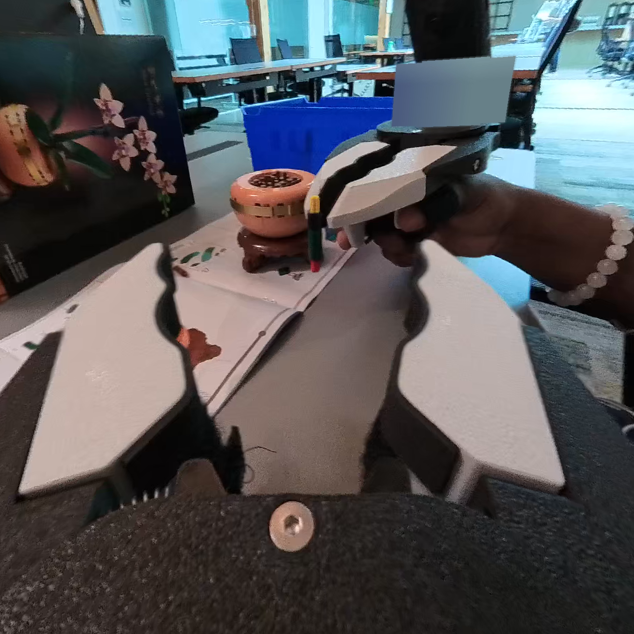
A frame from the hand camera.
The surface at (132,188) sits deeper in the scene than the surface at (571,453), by 0.304 meters.
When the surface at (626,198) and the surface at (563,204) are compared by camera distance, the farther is the surface at (626,198).
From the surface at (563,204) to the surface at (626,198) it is 2.738 meters.
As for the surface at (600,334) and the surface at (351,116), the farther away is the surface at (600,334).
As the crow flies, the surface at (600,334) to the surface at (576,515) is 1.571 meters.
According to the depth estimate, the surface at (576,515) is 0.061 meters from the camera.
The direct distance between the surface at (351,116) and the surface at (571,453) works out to 0.421 meters.
